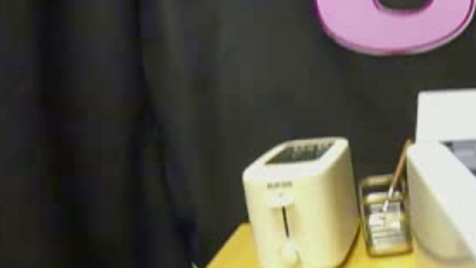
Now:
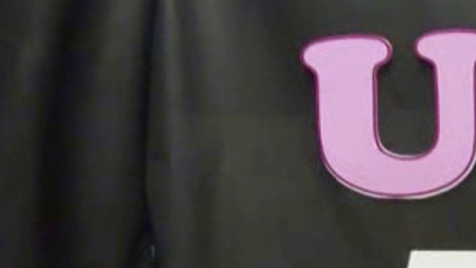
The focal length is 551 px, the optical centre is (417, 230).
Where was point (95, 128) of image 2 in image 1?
[89, 21]
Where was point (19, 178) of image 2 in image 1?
[19, 75]
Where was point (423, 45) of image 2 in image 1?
out of view
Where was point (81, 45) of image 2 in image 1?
out of view
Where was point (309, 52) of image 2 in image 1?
out of view
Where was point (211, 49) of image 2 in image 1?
out of view
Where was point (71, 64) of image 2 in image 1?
out of view
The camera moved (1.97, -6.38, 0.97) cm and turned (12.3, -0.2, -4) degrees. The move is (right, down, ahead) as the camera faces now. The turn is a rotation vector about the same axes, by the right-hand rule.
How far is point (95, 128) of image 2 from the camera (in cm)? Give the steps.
In image 1: (89, 21)
Lens distortion: too large to triangulate
Depth ≈ 74.0 cm
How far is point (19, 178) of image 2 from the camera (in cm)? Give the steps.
In image 1: (19, 75)
Lens distortion: too large to triangulate
Depth ≈ 58.7 cm
